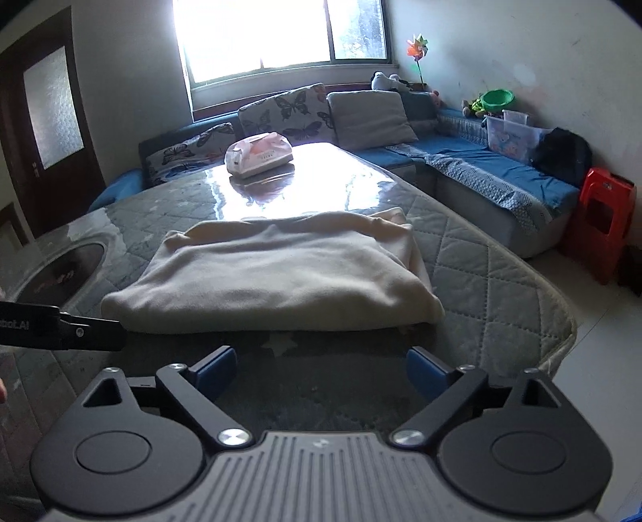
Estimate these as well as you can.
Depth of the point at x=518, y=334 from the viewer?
approx. 185 millimetres
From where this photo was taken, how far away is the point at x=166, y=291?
approx. 228 millimetres
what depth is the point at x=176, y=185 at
approx. 603 millimetres
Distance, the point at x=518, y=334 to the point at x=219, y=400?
approx. 217 millimetres
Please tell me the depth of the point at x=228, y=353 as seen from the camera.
approx. 116 millimetres
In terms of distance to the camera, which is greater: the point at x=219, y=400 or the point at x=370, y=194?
the point at x=370, y=194
